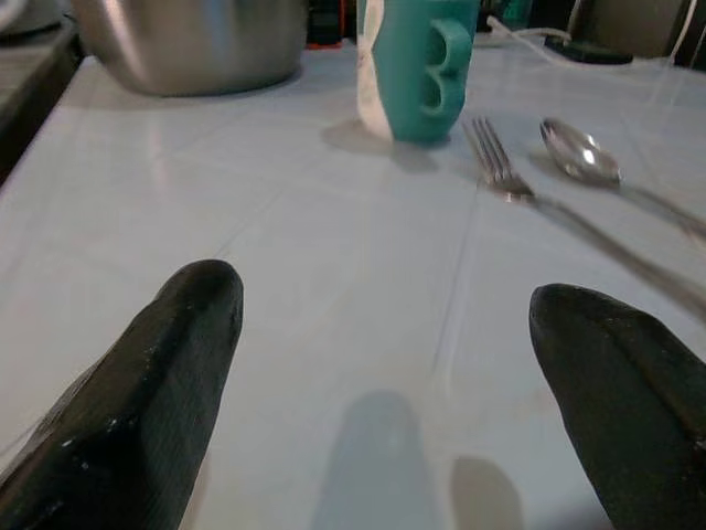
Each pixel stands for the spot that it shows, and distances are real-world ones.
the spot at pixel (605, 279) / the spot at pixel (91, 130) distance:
370 mm
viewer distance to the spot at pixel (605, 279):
194 mm
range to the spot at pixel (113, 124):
360 mm
